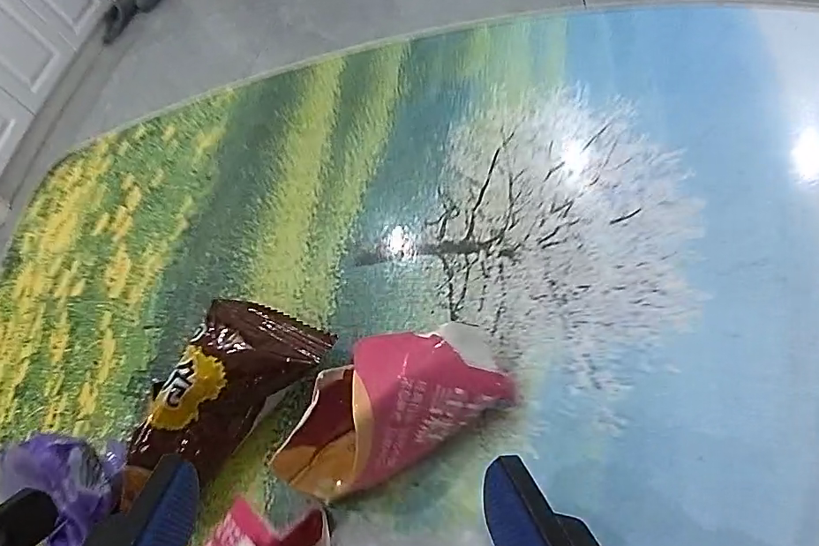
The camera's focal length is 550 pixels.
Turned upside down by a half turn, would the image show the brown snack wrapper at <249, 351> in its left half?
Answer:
no
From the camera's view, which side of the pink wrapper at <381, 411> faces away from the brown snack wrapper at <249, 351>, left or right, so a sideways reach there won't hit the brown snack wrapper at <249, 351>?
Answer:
right
